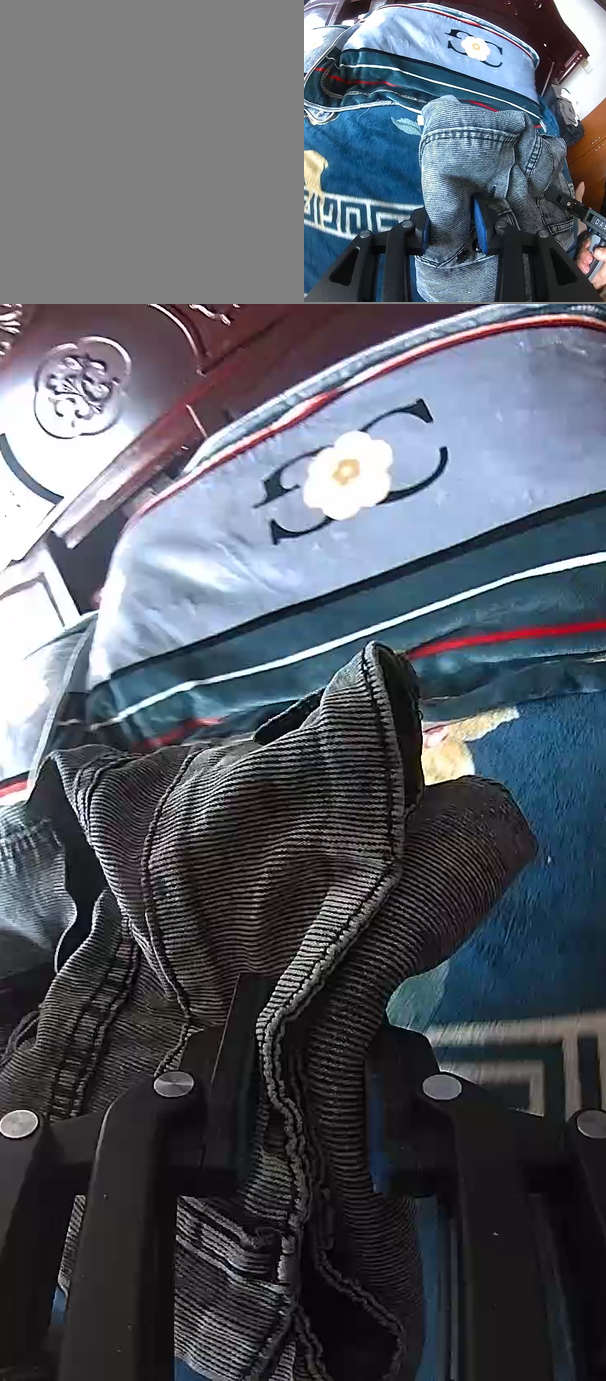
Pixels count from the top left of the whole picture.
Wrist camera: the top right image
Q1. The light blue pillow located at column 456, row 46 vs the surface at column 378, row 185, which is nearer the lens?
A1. the surface at column 378, row 185

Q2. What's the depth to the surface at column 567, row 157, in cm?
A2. ~123.7 centimeters

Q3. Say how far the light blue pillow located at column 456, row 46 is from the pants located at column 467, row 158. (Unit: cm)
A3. ~35.4 centimeters

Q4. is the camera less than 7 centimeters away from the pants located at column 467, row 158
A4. no

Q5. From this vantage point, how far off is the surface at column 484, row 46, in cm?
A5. ~33.2 centimeters

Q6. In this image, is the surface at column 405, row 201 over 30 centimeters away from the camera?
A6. no

